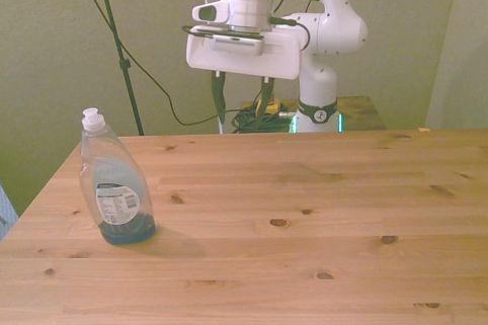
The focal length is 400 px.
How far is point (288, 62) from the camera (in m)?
0.659
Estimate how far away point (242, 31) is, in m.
0.642
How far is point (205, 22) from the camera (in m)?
0.645
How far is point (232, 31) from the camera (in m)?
0.650
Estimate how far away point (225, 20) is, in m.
0.630
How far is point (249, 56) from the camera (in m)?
0.667
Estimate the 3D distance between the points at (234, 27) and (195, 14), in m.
0.066
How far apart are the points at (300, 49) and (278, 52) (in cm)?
3.5
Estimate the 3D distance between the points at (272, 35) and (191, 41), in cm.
13.8
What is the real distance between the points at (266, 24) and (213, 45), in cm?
9.9
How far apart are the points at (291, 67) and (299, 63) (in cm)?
1.5
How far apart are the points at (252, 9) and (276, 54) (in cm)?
8.2
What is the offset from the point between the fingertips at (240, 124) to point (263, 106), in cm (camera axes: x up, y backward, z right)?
2.7, 3.3, 4.3
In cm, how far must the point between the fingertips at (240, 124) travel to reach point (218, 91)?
7.3
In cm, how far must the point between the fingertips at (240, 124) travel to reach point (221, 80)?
8.8
